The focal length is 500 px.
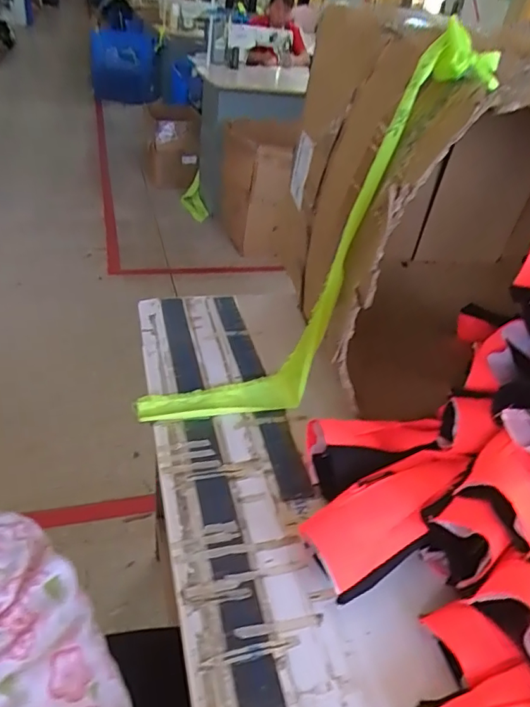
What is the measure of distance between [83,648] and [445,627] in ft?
1.020

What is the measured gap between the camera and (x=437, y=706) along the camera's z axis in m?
0.404

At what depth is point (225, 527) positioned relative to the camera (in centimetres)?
53.1

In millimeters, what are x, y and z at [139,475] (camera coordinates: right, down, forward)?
(-384, 372, 1533)

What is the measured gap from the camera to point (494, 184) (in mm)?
1031

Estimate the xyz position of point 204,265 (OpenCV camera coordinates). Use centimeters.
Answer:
(-31.4, -45.8, 260.5)

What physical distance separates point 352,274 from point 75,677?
1.417ft

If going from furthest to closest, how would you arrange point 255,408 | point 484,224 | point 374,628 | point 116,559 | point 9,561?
point 116,559
point 484,224
point 255,408
point 374,628
point 9,561

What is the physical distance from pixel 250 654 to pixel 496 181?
38.66 inches

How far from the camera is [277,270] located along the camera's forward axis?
2527 millimetres

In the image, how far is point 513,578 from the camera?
41.1 centimetres

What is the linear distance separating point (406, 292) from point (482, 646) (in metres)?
0.805

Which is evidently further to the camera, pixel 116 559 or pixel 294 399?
pixel 116 559

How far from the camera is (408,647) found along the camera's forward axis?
1.498 ft

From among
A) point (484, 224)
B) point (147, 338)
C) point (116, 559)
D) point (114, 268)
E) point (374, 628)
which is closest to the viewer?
point (374, 628)

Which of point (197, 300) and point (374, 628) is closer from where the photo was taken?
point (374, 628)

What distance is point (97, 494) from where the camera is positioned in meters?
1.546

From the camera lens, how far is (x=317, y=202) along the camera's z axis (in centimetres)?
68.0

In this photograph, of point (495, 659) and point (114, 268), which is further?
point (114, 268)

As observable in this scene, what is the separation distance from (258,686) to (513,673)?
0.679 feet

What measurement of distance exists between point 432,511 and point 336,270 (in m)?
0.278

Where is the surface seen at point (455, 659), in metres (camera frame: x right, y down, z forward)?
(0.162, 0.262, 0.429)

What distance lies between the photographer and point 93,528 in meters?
1.321
